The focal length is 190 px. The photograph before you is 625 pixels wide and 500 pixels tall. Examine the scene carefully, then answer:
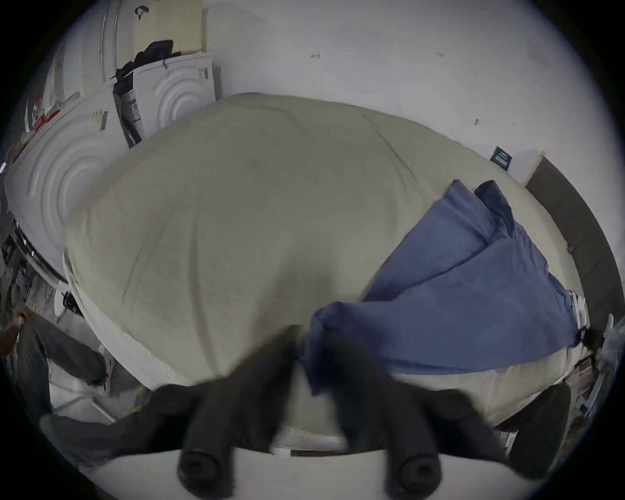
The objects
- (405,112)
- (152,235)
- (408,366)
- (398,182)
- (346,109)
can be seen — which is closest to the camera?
(408,366)

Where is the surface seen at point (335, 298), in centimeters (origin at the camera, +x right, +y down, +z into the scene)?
(2.1, 4.4, 16.7)

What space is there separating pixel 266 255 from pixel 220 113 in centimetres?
68.4

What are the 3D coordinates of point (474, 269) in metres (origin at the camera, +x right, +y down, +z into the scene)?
(0.223, 0.025, 0.191)

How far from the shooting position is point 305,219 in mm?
219

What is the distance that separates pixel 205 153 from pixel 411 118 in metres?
1.033

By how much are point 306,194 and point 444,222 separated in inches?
8.51

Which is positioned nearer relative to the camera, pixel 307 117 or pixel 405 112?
pixel 307 117

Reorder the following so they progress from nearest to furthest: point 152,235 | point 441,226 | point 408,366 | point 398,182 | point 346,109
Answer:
point 408,366 → point 152,235 → point 441,226 → point 398,182 → point 346,109

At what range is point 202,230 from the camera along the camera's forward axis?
7.89 inches

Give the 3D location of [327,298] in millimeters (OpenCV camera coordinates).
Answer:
(13, 44, 167)

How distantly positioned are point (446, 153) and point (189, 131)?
83.5 centimetres

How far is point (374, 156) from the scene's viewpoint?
1.099 ft

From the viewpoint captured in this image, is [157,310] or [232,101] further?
[232,101]

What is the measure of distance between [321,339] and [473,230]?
1.014 ft

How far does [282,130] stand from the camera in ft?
1.264

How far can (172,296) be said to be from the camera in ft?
0.496

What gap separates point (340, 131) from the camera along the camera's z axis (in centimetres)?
40.4

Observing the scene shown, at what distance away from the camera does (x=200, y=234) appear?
0.646 ft

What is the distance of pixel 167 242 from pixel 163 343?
0.407 feet

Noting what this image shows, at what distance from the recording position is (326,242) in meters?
0.202

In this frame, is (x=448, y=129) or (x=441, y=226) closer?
(x=441, y=226)

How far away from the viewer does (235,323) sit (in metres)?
0.147
